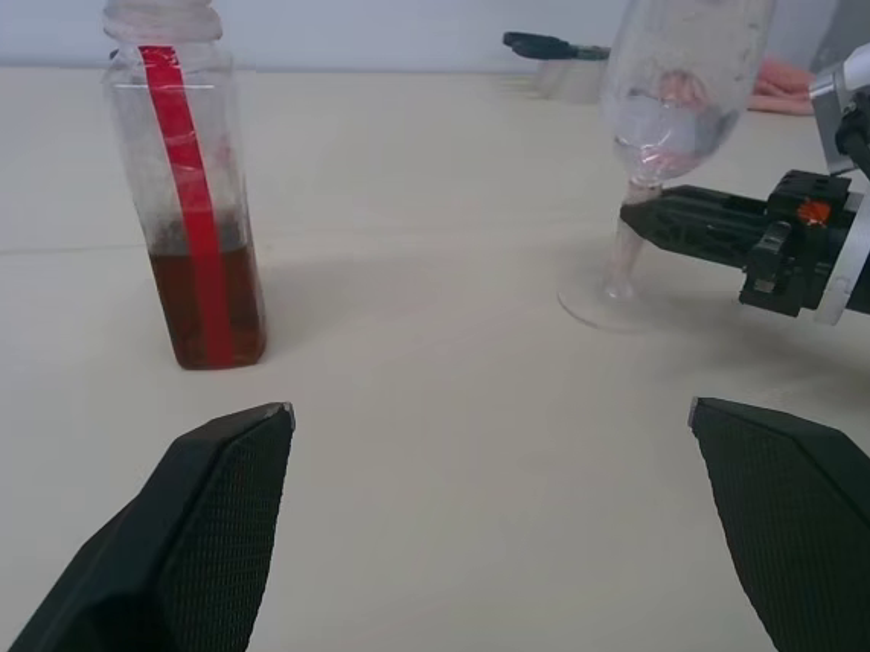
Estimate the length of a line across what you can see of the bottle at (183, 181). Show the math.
True size ≈ 4.1 cm
Endpoints: (131, 188), (243, 174)
Size in the image = √((243 − 131)² + (188 − 174)²) = 113 px
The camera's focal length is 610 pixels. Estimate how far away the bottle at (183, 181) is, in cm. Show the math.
Distance = focal length × true size ÷ size in the image = 610 × 4.1 ÷ 113 = 22.1 cm
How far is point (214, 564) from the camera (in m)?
0.068
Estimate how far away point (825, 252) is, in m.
0.259
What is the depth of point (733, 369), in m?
0.312
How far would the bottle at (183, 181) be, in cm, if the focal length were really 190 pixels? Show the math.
Distance = focal length × true size ÷ size in the image = 190 × 4.1 ÷ 113 = 6.9 cm
